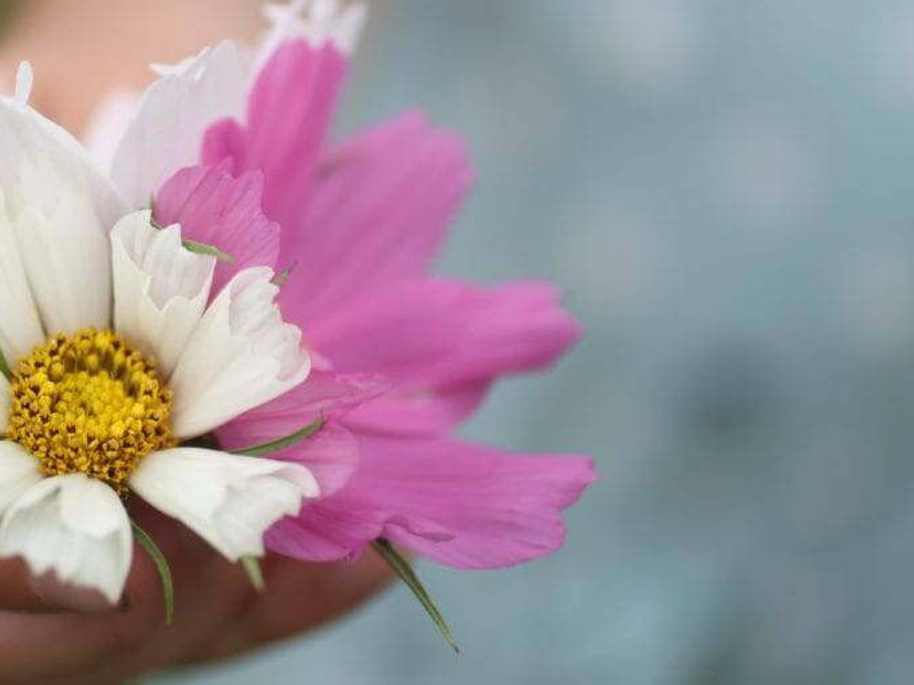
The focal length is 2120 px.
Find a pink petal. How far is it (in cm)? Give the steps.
Location: (442, 504)
Opposite edges: (270, 531), (593, 479)
Apparent size = √((593 - 270)² + (531 - 479)²) = 327 px
True size ≈ 4.4 cm
Depth = focal length × true size / apparent size = 2120 × 4.4 / 327 = 28.5 cm
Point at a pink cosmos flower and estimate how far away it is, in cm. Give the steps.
Location: (377, 311)
Opposite edges: (270, 7), (479, 567)
Apparent size = √((479 - 270)² + (567 - 7)²) = 598 px
True size ≈ 8.5 cm
Depth = focal length × true size / apparent size = 2120 × 8.5 / 598 = 30.1 cm
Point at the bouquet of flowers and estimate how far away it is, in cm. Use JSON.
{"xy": [123, 323], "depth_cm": 27.8}
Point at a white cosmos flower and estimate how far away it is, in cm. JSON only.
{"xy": [69, 354], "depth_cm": 27.6}
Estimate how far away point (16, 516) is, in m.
0.253
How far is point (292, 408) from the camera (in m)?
0.269
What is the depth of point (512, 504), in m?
0.283
